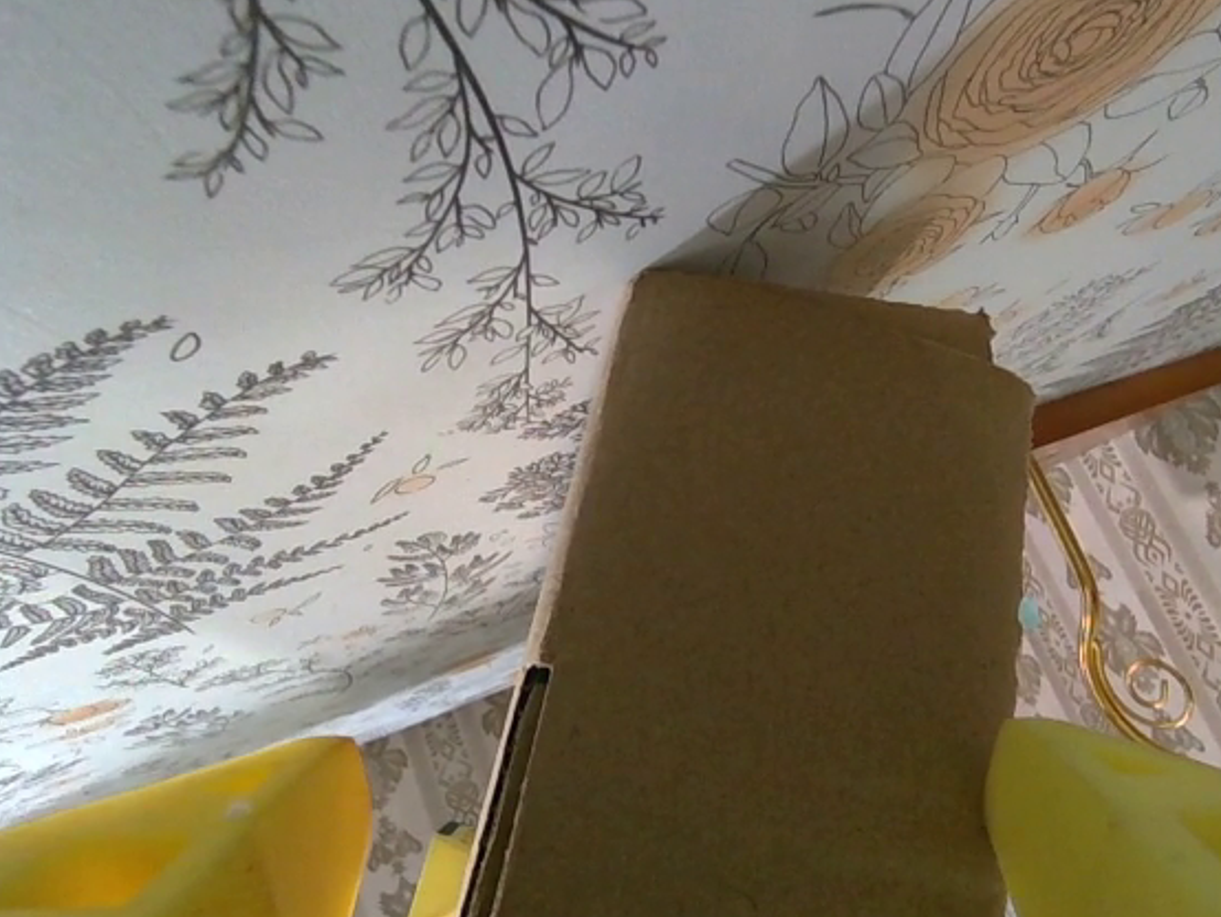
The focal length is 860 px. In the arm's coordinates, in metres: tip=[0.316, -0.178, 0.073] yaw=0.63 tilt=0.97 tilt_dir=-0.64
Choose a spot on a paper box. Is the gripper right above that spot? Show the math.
Paper box: at (787, 655)
Where the gripper would land: (678, 771)
Gap right in the image: about 0.016 m
Gap up in the image: about 0.002 m
Image right, in the arm's axes = (cos(yaw), sin(yaw)) = (cos(0.63), sin(0.63)) = (0.808, 0.589)
Image up, in the arm's axes = (-sin(yaw), cos(yaw)) = (-0.589, 0.808)
Move = gap right * image right + gap up * image up = 0.016 * (0.808, 0.589) + 0.002 * (-0.589, 0.808) = (0.012, 0.011) m
Goal = tip + move = (0.316, -0.178) + (0.012, 0.011) = (0.328, -0.167) m
Distance to move = sqrt(0.012^2 + 0.011^2) = 0.016 m
Lined up (within 0.02 m)? 0.016 < 0.02, so yes
